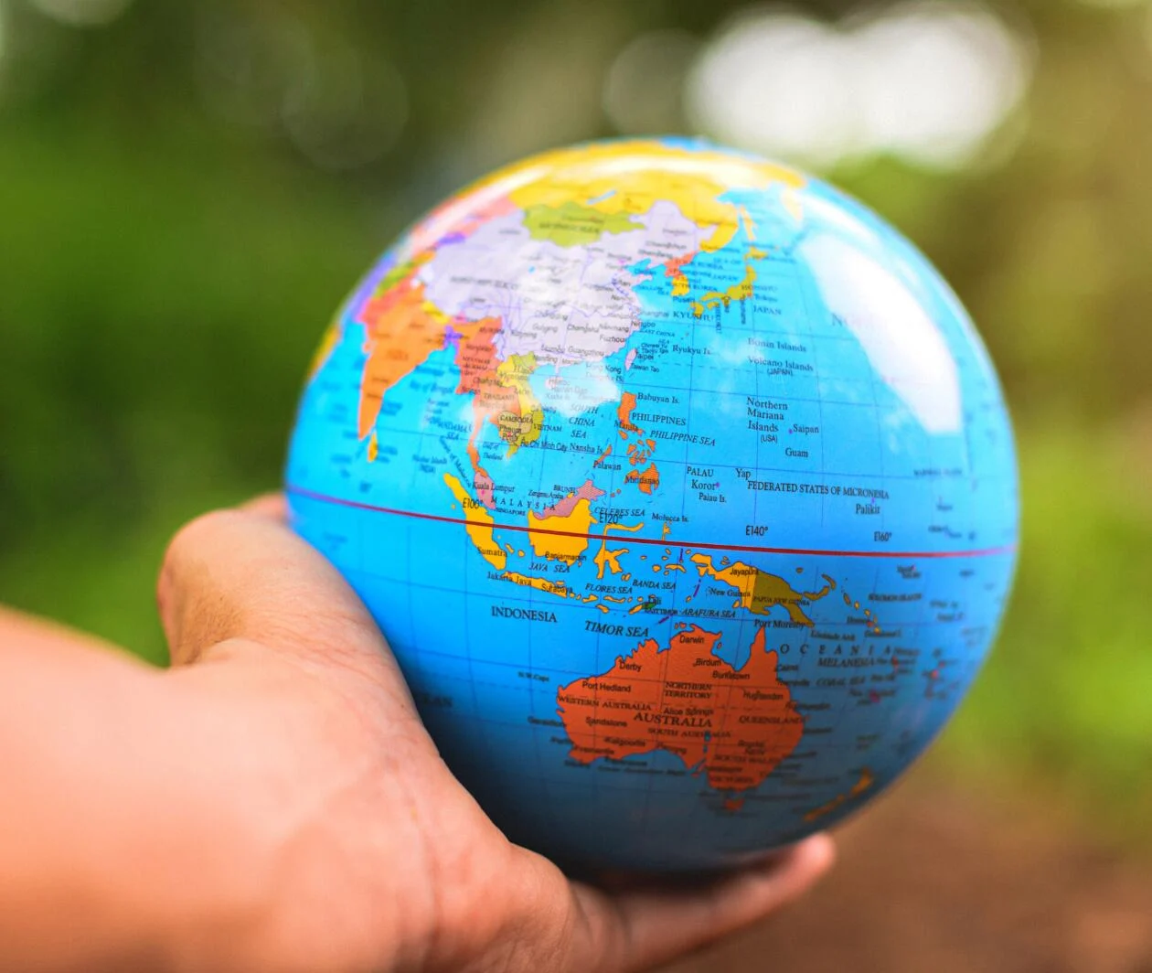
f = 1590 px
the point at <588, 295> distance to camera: 30.4 centimetres
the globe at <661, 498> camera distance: 29.2 centimetres
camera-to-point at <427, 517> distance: 30.3 centimetres
